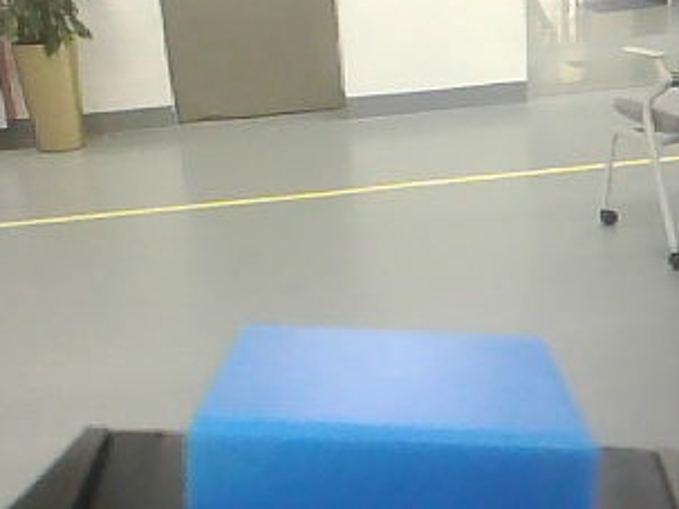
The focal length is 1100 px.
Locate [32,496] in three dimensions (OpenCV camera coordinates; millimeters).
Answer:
(-28, 22, 101)

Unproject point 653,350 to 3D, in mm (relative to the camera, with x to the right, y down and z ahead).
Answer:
(727, 224, 2561)

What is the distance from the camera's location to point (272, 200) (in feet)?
13.223

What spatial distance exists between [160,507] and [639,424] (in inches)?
88.73

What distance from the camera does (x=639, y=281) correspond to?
116.85 inches

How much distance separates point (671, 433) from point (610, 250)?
109.7 centimetres

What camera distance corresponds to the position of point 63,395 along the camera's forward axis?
2614 mm

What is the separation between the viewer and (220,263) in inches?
134.52

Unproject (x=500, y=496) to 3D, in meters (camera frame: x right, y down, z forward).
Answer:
(0.013, 0.019, 0.086)

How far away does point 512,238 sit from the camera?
11.100 feet

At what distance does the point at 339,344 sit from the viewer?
104 millimetres

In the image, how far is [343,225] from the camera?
3.684 metres

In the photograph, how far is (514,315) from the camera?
2.824 meters

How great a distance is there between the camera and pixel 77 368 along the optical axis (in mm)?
2753
